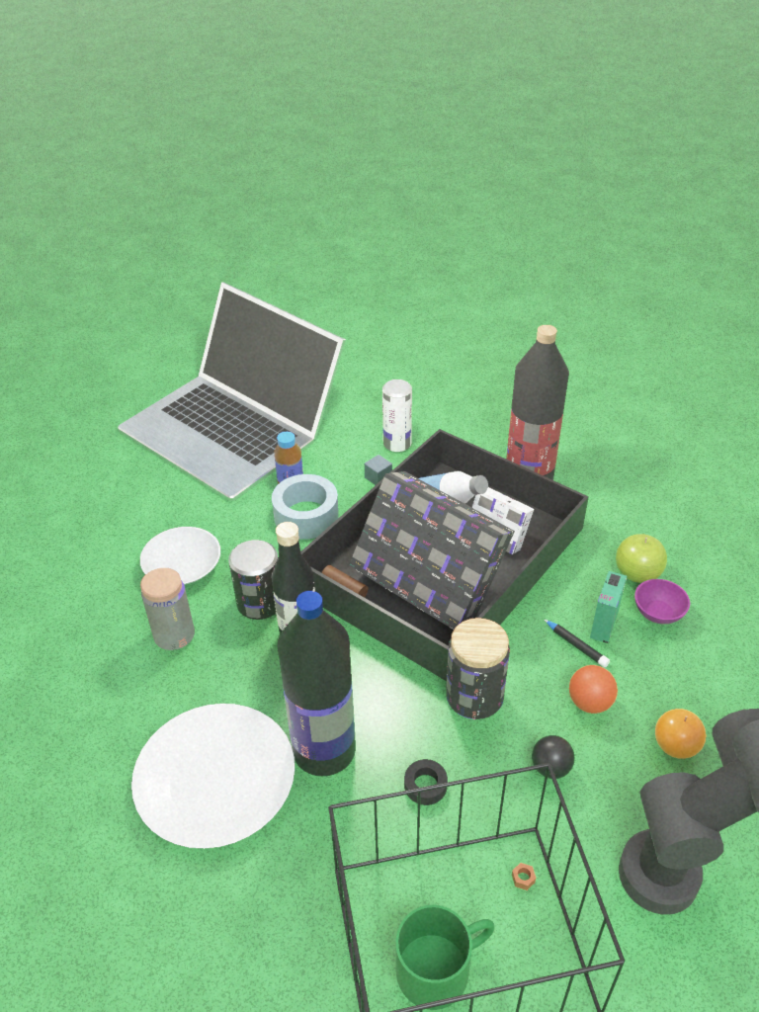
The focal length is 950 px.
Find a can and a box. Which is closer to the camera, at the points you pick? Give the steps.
Can: at (397, 415), depth ~ 170.9 cm
Box: at (430, 548), depth ~ 142.6 cm
Comparison: 142.6 < 170.9
Answer: box
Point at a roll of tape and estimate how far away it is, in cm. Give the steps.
Pixel: (303, 493)
Edge pixels: (273, 508), (337, 504)
Apparent span = sqrt((337 - 273)**2 + (508 - 504)**2) = 64 px
True span ~ 10.8 cm
Depth = focal length * true span / apparent span = 950 * 10.8 / 64 = 160.3 cm
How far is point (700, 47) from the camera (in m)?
3.334
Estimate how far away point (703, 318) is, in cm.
208.5
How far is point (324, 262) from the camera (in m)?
2.289
